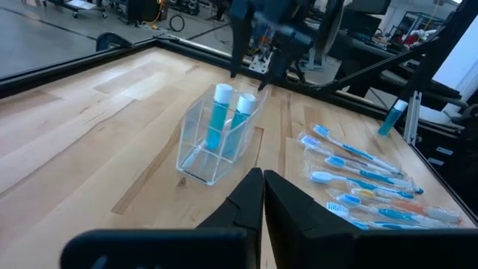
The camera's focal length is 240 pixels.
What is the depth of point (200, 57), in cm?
82.5
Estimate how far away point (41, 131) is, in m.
0.330
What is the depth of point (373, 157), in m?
0.501
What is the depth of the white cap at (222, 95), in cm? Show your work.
Actual span ≈ 2.8 cm
Edges: (221, 103), (225, 84)
Span in pixels = sqrt((225 - 221)^2 + (103 - 84)^2) = 19 px
Depth = focal length * actual span / span in pixels = 240 * 2.8 / 19 = 35.4 cm
